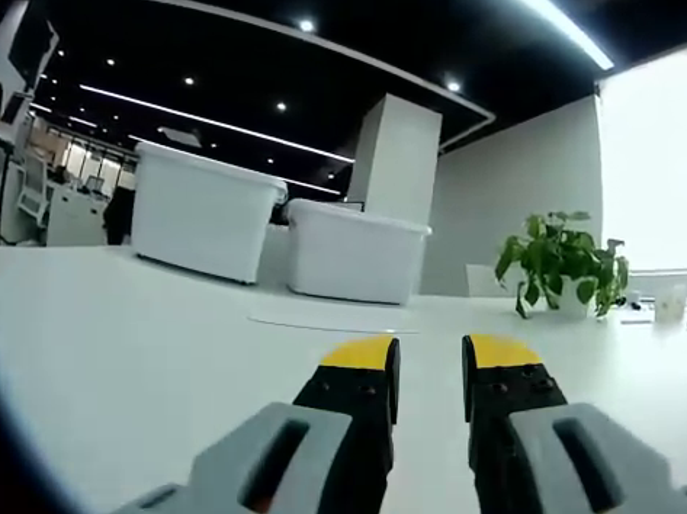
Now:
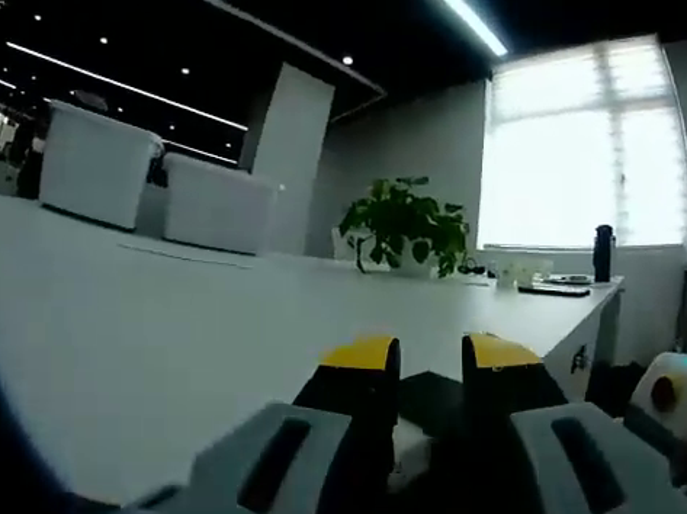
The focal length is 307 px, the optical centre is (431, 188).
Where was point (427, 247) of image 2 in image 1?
[593, 287]
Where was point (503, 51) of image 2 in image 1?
[609, 65]
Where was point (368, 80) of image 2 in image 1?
[474, 105]
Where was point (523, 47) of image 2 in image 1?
[628, 58]
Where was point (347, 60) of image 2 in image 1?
[453, 86]
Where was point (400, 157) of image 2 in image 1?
[515, 182]
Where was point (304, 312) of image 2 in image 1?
hidden
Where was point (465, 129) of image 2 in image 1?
[580, 149]
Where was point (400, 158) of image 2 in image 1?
[515, 184]
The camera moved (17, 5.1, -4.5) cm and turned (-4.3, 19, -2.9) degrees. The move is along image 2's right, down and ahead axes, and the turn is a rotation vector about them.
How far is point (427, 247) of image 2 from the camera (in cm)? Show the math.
Match in image 1: (593, 287)
Lens distortion: too large to triangulate
Depth ≈ 87.2 cm
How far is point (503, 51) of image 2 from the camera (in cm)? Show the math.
Match in image 1: (609, 65)
Lens distortion: too large to triangulate
Depth ≈ 257.4 cm
